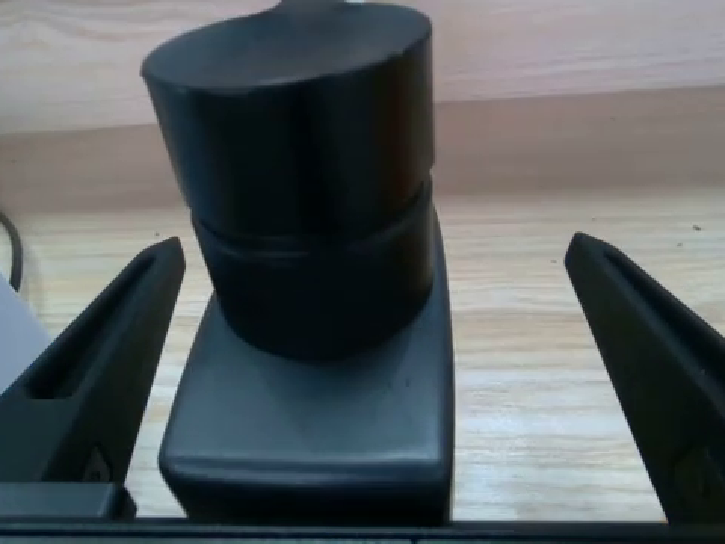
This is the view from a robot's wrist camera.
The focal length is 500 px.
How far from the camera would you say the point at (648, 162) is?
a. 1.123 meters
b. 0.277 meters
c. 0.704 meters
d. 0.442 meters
b.
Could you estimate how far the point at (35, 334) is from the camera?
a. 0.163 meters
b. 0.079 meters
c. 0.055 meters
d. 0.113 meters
a.
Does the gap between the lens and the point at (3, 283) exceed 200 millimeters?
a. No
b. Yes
a.
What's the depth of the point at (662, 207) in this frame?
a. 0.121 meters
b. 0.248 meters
b.
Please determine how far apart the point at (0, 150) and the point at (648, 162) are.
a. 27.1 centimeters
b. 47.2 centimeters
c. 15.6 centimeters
b.
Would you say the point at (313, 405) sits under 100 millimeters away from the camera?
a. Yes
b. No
a.
